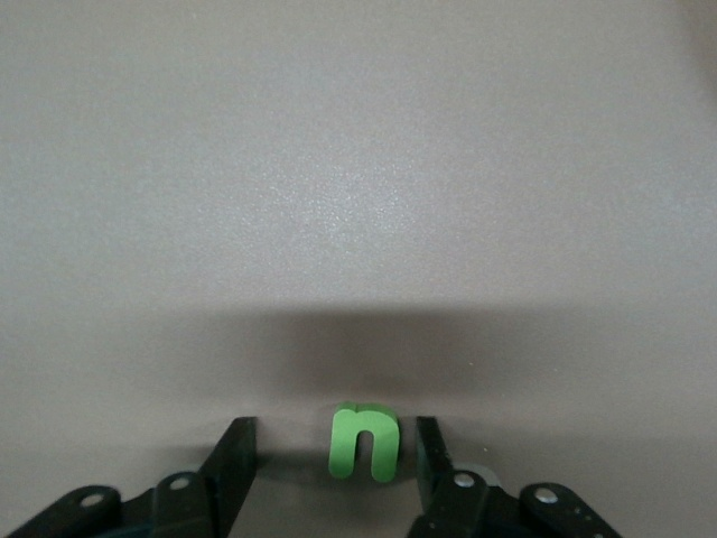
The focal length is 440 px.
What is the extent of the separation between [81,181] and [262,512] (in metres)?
0.135

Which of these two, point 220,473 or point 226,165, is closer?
point 220,473

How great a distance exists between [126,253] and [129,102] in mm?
54

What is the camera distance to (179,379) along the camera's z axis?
15.4 centimetres

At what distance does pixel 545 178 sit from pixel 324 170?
7.8 centimetres

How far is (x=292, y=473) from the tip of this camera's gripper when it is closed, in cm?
2.0

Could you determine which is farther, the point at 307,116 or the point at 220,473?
the point at 307,116

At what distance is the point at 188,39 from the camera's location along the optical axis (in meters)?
0.152

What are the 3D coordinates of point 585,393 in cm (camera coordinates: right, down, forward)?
(8.0, 4.3, 15.4)

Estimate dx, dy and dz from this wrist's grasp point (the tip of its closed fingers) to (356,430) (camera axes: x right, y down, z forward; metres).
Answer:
(0.009, -0.008, -0.015)

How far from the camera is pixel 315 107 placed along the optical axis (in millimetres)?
153

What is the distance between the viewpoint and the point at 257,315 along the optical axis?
154 millimetres

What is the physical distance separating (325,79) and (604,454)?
0.166 m

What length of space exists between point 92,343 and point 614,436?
0.622 feet

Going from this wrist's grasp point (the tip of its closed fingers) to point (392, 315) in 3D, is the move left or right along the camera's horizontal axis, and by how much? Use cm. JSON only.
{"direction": "right", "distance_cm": 2.1}

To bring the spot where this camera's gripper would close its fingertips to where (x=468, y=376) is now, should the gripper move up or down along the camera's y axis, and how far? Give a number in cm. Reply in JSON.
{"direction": "up", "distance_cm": 2.6}

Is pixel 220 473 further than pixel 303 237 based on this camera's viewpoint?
No

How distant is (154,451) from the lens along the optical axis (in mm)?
154

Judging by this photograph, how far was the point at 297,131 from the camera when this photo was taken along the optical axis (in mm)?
153

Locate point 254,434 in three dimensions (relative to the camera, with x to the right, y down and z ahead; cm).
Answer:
(-3.8, 5.7, 15.4)

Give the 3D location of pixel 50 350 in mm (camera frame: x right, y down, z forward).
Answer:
(-111, 27, 154)

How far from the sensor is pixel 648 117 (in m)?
0.152

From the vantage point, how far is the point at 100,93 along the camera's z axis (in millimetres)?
153

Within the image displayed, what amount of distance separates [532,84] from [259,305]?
124 mm

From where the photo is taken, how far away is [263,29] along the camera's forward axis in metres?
0.152
